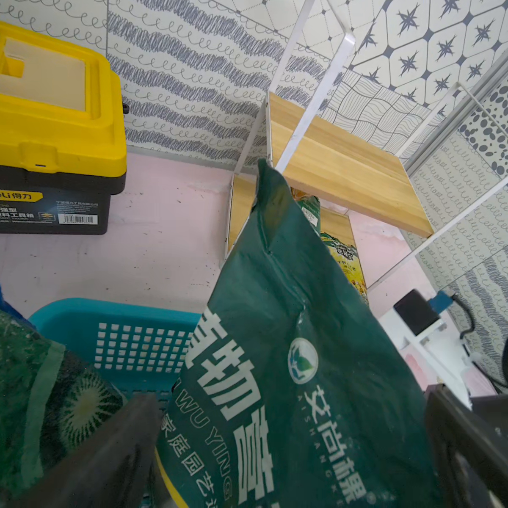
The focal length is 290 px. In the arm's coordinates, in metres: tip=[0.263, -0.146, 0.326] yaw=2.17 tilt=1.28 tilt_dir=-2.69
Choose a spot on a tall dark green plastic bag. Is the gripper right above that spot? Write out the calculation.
Tall dark green plastic bag: pixel (251, 448)
Where the gripper would land: (226, 456)
Gap right in the image ~ 0.008 m
Gap up in the image ~ 0.001 m
Image right, in the arm's axes = (cos(yaw), sin(yaw)) = (cos(2.17), sin(2.17)) = (-0.564, 0.826)
Image up, in the arm's axes = (-sin(yaw), cos(yaw)) = (-0.826, -0.564)
Move = gap right * image right + gap up * image up = 0.008 * (-0.564, 0.826) + 0.001 * (-0.826, -0.564) = (-0.005, 0.006) m
New position = tip + move = (0.263, -0.146) + (-0.005, 0.006) = (0.258, -0.140) m
Distance to move = sqrt((-0.005)**2 + 0.006**2) = 0.008 m
Lined up (within 0.02 m)? 0.008 < 0.02, so yes
